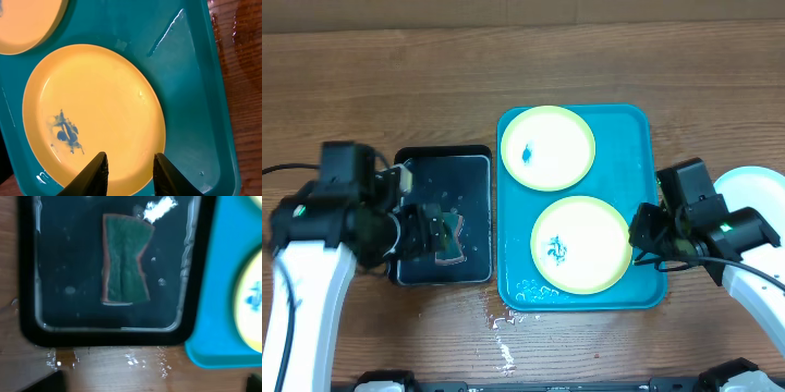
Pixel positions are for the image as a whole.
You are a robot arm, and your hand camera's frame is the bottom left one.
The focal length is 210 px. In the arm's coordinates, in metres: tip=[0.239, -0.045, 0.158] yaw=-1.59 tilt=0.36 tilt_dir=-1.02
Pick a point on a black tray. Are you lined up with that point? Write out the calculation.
Black tray: at (26, 290)
Spot straight below the gripper: (114, 303)
Error right in the image ~ -0.090 m
Error up in the image ~ 0.019 m
Image right, in the arm's axes = (cos(yaw), sin(yaw)) = (cos(-1.59), sin(-1.59)) = (-0.019, -1.000)
Image up, in the arm's axes = (-sin(yaw), cos(yaw)) = (1.000, -0.019)
Move = error right * image right + error up * image up = -0.090 * (-0.019, -1.000) + 0.019 * (1.000, -0.019) = (0.021, 0.090) m
Target = tip + move = (0.239, -0.045) + (0.021, 0.090) = (0.260, 0.045) m
Distance to move = sqrt(0.021**2 + 0.090**2) = 0.092 m
Lined up (within 0.02 m)? 0.092 >= 0.02, so no
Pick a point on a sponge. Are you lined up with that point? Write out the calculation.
Sponge: at (124, 259)
Spot straight below the gripper: (114, 303)
Error right in the image ~ 0.013 m
Error up in the image ~ 0.051 m
Image right, in the arm's axes = (cos(yaw), sin(yaw)) = (cos(-1.59), sin(-1.59)) = (-0.019, -1.000)
Image up, in the arm's axes = (-sin(yaw), cos(yaw)) = (1.000, -0.019)
Move = error right * image right + error up * image up = 0.013 * (-0.019, -1.000) + 0.051 * (1.000, -0.019) = (0.051, -0.014) m
Target = tip + move = (0.239, -0.045) + (0.051, -0.014) = (0.290, -0.059) m
Distance to move = sqrt(0.051**2 + (-0.014)**2) = 0.053 m
Lined up (within 0.02 m)? 0.053 >= 0.02, so no
